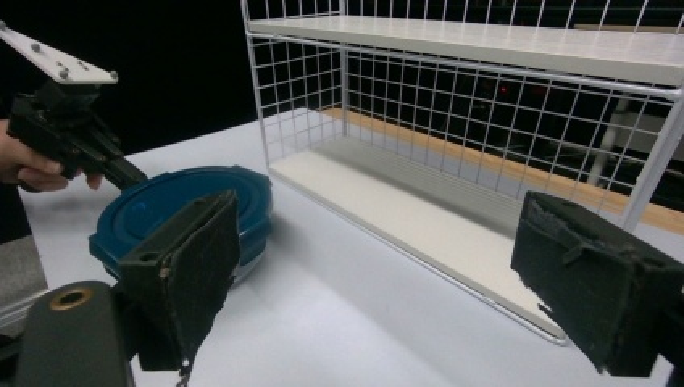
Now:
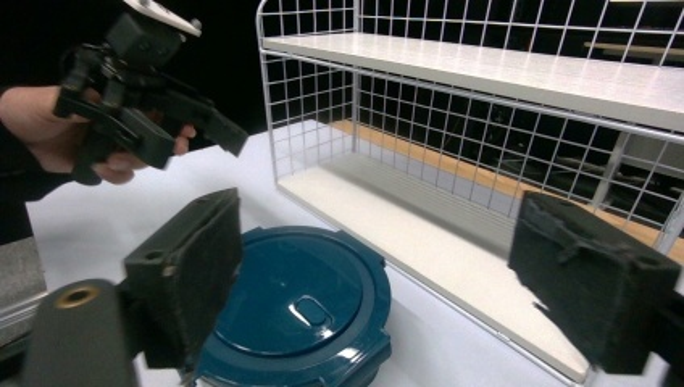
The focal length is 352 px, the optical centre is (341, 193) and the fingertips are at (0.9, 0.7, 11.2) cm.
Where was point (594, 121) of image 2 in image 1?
[578, 81]
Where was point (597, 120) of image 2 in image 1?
[581, 79]
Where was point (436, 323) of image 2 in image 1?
[425, 292]
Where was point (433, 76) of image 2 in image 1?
[419, 47]
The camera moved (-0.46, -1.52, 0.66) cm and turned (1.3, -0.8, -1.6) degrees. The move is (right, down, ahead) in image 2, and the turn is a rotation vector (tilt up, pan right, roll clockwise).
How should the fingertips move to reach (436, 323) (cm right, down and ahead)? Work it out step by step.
In image 1: (425, 292)
Lens distortion: small
Corrected for the turn = (425, 292) rotated by (-1.3, 0.8, 1.6) degrees = (428, 303)
Shift in y = 303 − 323 = -20 px
Pixels from centre = 303 − 193 = 110 px
Depth = (focal length × move down − pixels from centre × move ahead) / shift = (352 × (-1.52) − 110 × 0.66) / (-20) = (-535.04 − 72.6) / (-20) = -607.64 / (-20) = 30.4 cm
Right of the camera = (x − centre x) × depth / focal length = (436 − 341) × 30.4 / 352 = 8.2 cm
Down from the camera = (y − centre y) × depth / focal length = (323 − 193) × 30.4 / 352 = 11.2 cm
From the fingertips = (right, down, depth) − fingertips = (8.2, 11.2, 30.4) − (0.9, 0.7, 11.2) = (7.3, 10.5, 19.2) cm
Between the fingers? no
